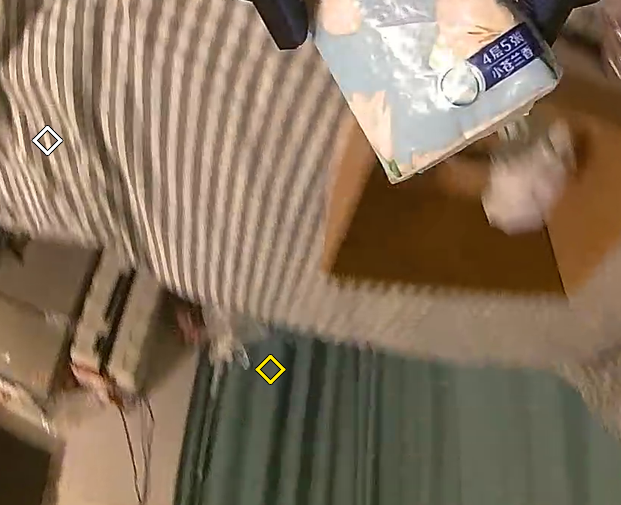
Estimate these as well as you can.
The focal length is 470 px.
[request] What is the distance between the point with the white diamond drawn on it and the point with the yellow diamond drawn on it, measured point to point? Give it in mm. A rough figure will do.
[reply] 1959 mm
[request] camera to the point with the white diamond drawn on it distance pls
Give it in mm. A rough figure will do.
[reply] 429 mm
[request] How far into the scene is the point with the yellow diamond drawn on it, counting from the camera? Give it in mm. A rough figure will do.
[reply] 2265 mm
